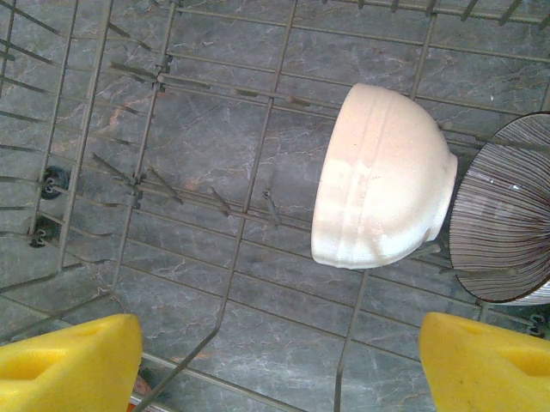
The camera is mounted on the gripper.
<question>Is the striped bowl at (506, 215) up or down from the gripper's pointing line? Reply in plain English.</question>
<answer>In the gripper frame, pointing straight at the striped bowl at (506, 215) requires the gripper to move down.</answer>
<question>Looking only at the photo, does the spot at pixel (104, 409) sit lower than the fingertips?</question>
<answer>Yep.</answer>
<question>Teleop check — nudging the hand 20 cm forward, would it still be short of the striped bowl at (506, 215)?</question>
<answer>nope</answer>
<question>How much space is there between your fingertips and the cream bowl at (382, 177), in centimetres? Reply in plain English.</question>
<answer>Around 9.6 cm, I'd say.</answer>
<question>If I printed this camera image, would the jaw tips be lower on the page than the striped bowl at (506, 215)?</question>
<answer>Yep.</answer>
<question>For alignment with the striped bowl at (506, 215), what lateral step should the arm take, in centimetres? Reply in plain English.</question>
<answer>For the striped bowl at (506, 215): 15.6 cm to the right.</answer>
